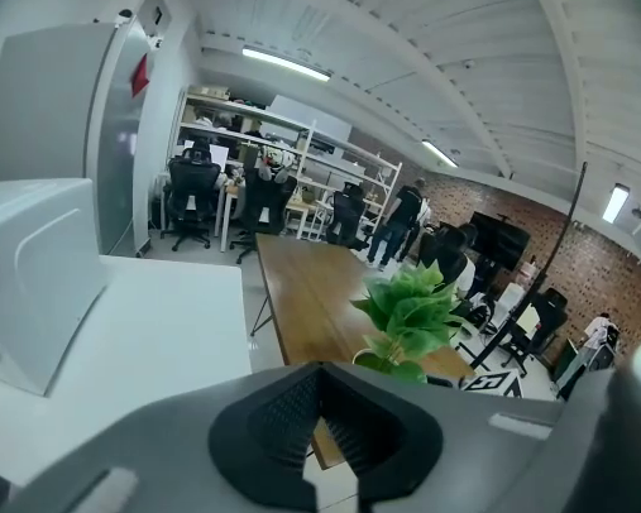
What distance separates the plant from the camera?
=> 23.8 cm
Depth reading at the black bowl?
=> not in the image
